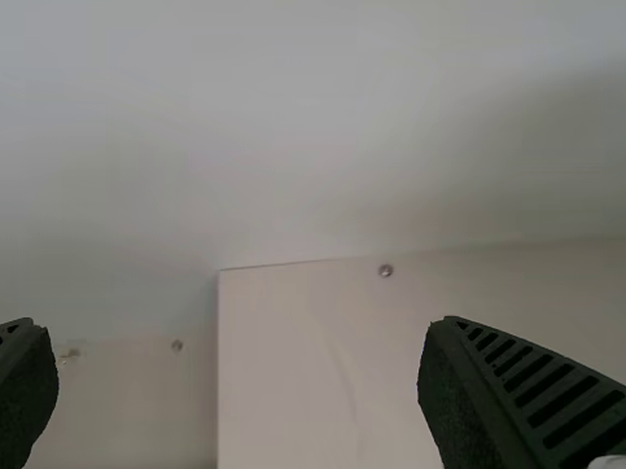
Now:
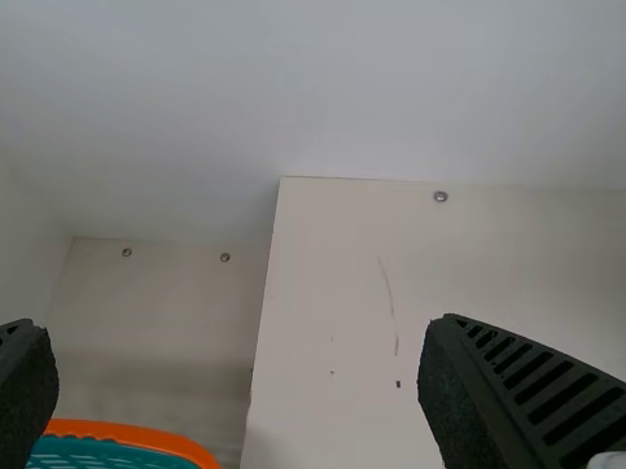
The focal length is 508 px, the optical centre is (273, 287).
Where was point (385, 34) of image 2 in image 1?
[297, 140]
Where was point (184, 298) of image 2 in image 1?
[139, 399]
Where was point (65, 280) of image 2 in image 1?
hidden
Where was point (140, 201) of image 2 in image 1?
[74, 310]
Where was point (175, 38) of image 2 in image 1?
[73, 170]
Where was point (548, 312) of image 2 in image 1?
hidden
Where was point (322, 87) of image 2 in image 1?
[241, 193]
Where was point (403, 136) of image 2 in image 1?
[335, 223]
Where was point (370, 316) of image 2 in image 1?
[331, 417]
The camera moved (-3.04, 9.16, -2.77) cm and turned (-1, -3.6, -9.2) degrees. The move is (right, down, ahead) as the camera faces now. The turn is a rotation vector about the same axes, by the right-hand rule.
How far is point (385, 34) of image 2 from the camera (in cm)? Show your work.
Match in image 1: (297, 140)
Lens distortion: small
Corrected for the turn = (297, 140) rotated by (1, 3.6, 9.2) degrees = (353, 138)
Disparity in y = 138 − 34 = 104 px
Pixels from centre = 138 − 287 = -149 px
Depth = (focal length × move down − pixels from centre × move ahead) ÷ disparity = (508 × 9.16 − (-149) × (-2.77)) ÷ 104 = (4653.28 − 412.73) ÷ 104 = 4240.55 ÷ 104 = 40.8 cm
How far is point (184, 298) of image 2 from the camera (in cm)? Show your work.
Match in image 1: (139, 399)
Lens distortion: small
Corrected for the turn = (139, 399) rotated by (1, 3.6, 9.2) degrees = (158, 368)
Disparity in y = 368 − 298 = 70 px
Pixels from centre = 368 − 287 = 81 px
Depth = (focal length × move down − pixels from centre × move ahead) ÷ disparity = (508 × 9.16 − 81 × (-2.77)) ÷ 70 = (4653.28 − (-224.37)) ÷ 70 = 4877.65 ÷ 70 = 69.7 cm
